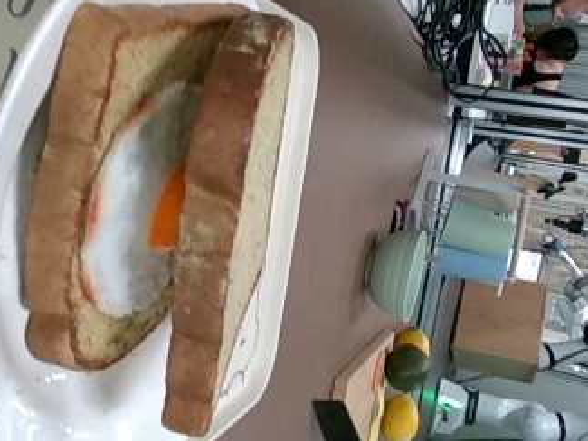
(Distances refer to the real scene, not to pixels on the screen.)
Question: Based on this photo, what's the distance between pixel (529, 311) and pixel (198, 241)?
Answer: 298.2 centimeters

Question: distance camera pixel (377, 338)
Answer: 107.3 centimeters

Question: Estimate the camera's range to pixel (529, 311).
Answer: 302.1 centimeters

Question: Compare the depth of pixel (111, 29) and pixel (369, 168). Which is farther?
Answer: pixel (369, 168)

Question: distance pixel (377, 338) and pixel (393, 196)
Answer: 22.5 centimeters

Question: how about pixel (107, 196), is it farther than 30 centimeters from the camera
Answer: no

Question: Which is nearer to the camera, would you say: pixel (393, 196) or pixel (198, 241)?
Answer: pixel (198, 241)

Question: How far are pixel (369, 168) and pixel (111, 29) from each other?
Answer: 62.7 centimeters

